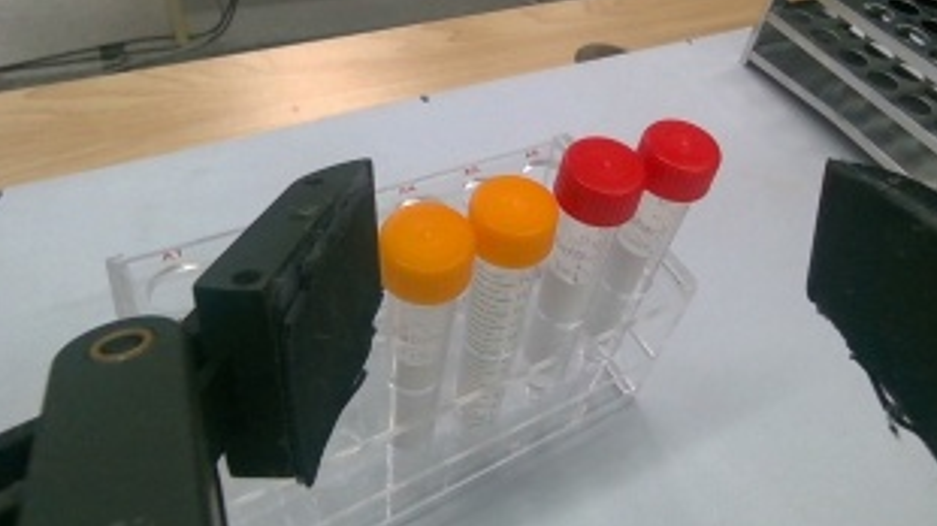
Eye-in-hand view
**Passing an item from the spot of the red cap seen at (603, 170) to the spot of the orange cap seen at (424, 237), which image direction does it move: right or left?
A) left
B) right**
A)

**Would moving the red cap seen at (603, 170) a bit to the right, as the camera sees it, bring it sideways closer to the orange cap seen at (424, 237)?
A) yes
B) no**
B)

